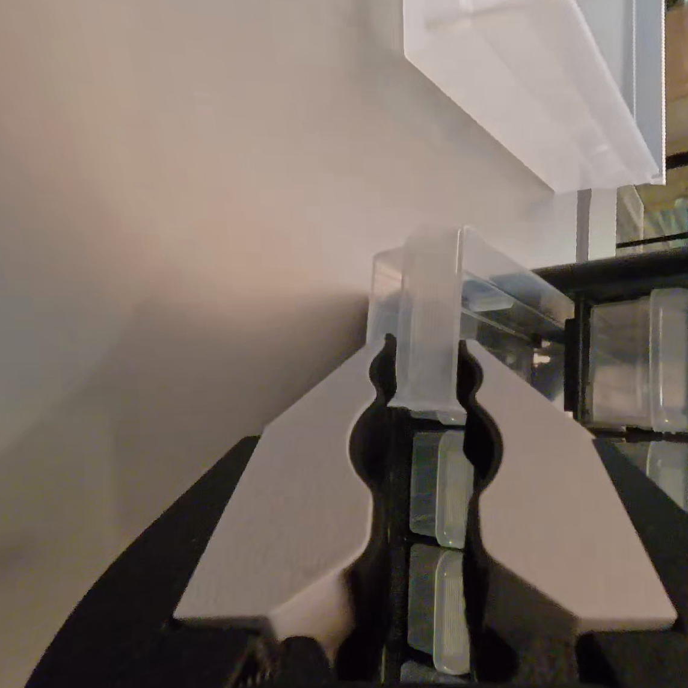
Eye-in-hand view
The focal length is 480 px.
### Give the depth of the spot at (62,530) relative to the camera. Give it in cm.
16.0 centimeters

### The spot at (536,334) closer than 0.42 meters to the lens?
yes

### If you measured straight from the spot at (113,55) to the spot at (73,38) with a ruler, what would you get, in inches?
0.5 inches

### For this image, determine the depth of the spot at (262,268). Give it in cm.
22.1 centimeters

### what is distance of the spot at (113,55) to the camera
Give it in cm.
18.5 centimeters

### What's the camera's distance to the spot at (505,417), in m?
0.094 meters

